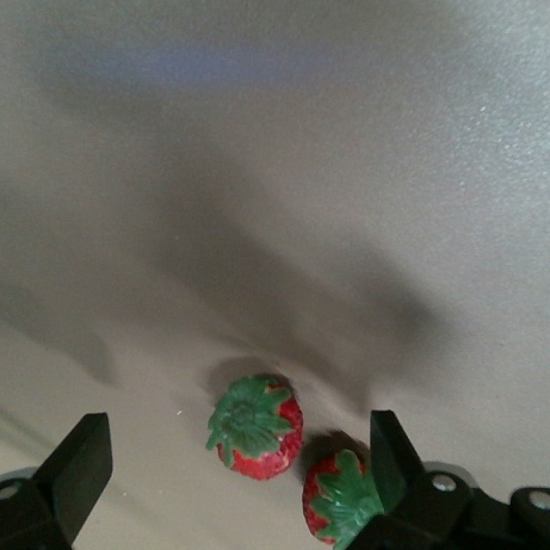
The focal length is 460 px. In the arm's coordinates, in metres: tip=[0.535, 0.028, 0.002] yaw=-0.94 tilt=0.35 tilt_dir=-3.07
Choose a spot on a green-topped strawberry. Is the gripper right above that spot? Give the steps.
Green-topped strawberry: pixel (339, 499)
Going straight down, the gripper lands at: (242, 433)
Error right in the picture ≈ 0.036 m
Error up in the picture ≈ -0.015 m
Picture right, in the arm's axes = (cos(yaw), sin(yaw)) = (cos(-0.94), sin(-0.94)) = (0.590, -0.808)
Picture up, in the arm's axes = (-sin(yaw), cos(yaw)) = (0.808, 0.590)
Move = error right * picture right + error up * picture up = 0.036 * (0.590, -0.808) + (-0.015) * (0.808, 0.590) = (0.009, -0.038) m
Target = tip + move = (0.535, 0.028) + (0.009, -0.038) = (0.544, -0.010) m
Distance to move = sqrt(0.009^2 + (-0.038)^2) = 0.039 m
Lined up (within 0.02 m)? 0.039 >= 0.02, so no
